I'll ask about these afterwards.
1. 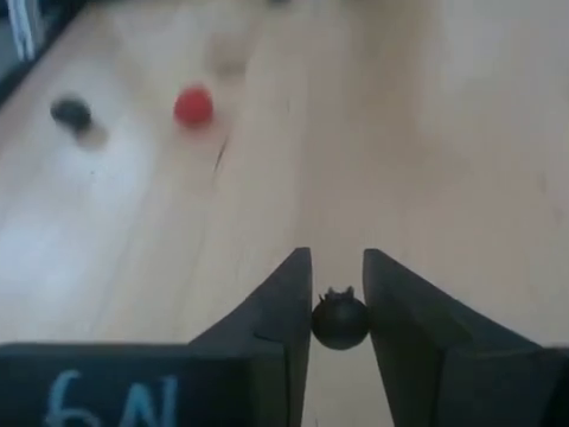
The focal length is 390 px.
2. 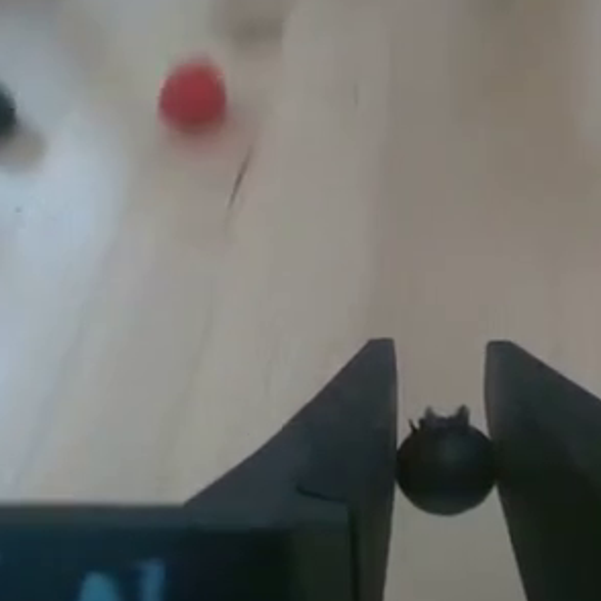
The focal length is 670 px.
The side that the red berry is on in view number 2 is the left.
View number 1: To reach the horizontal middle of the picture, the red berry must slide right.
